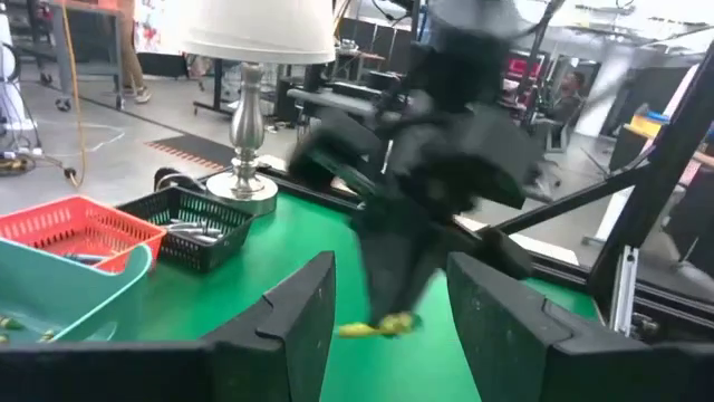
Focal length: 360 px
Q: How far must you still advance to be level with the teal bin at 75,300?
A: 0.188 m
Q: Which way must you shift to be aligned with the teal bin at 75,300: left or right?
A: left
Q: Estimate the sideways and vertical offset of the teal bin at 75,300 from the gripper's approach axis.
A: left 0.280 m, then down 0.145 m
